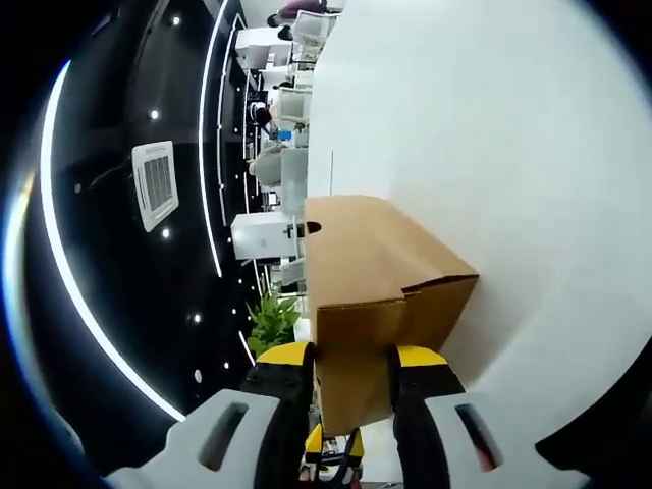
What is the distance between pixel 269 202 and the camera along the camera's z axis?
5.97 m

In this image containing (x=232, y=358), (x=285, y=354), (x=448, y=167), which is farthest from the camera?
(x=232, y=358)

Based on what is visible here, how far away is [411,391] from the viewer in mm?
65

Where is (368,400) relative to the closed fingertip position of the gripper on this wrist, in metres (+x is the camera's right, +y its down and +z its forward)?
(0.009, 0.065, 0.011)

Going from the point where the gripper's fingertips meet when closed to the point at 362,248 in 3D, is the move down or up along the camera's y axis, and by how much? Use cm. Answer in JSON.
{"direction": "up", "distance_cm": 5.6}

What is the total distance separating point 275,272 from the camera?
5.84 metres

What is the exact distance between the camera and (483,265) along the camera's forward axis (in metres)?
0.12

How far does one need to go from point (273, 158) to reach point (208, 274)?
274.0 cm

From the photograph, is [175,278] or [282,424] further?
[175,278]

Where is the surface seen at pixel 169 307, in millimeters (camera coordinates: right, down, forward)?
(-2497, 847, 2269)

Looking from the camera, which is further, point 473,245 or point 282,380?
point 473,245

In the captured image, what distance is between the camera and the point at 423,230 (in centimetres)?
17.1

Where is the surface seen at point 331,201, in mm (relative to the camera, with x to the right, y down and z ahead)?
(-10, -46, 204)

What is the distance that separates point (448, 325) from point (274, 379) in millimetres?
117

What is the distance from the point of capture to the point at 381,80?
20.7 cm

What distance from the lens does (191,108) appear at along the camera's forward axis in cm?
247.9

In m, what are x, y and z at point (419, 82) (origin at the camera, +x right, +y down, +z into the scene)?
(0.070, -0.151, 0.142)

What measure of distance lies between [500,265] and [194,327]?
4.05 meters

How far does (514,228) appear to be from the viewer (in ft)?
0.29

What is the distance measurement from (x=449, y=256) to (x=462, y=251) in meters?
0.01

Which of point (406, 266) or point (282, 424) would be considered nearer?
point (282, 424)

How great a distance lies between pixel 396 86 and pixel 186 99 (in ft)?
13.63

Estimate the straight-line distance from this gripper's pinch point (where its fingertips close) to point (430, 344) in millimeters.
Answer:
54

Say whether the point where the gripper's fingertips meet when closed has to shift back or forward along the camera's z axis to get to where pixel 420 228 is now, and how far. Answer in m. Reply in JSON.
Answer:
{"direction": "forward", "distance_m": 0.046}

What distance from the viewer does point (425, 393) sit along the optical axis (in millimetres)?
62

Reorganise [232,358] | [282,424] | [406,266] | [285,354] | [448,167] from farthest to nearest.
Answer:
[232,358] → [448,167] → [406,266] → [285,354] → [282,424]

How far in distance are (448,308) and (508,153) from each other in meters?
0.10
